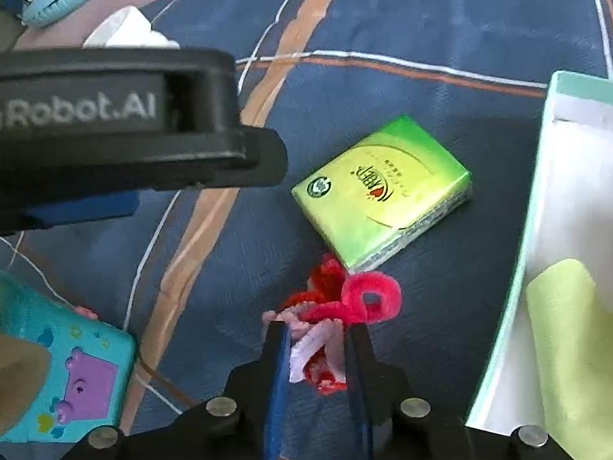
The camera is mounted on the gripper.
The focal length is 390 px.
Prompt: Need depth of the green tissue pack from the camera. Answer in cm. Just the number.
Response: 15.2

Prompt: To grasp the green tissue pack, what opening width is needed? Answer in cm. Just the number.
Response: 6.2

Prompt: Now find how far the green cloth located at (605,414) is from the green tissue pack located at (394,182). Answer in cm. Just the number.
Response: 12.1

